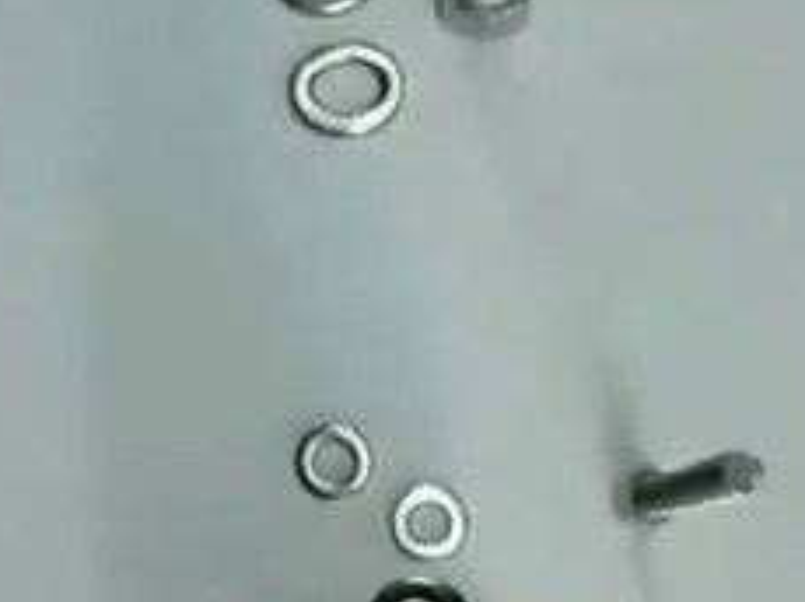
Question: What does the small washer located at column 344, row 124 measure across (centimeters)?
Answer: 3.4cm

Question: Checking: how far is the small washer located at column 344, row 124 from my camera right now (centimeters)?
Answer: 22.4cm

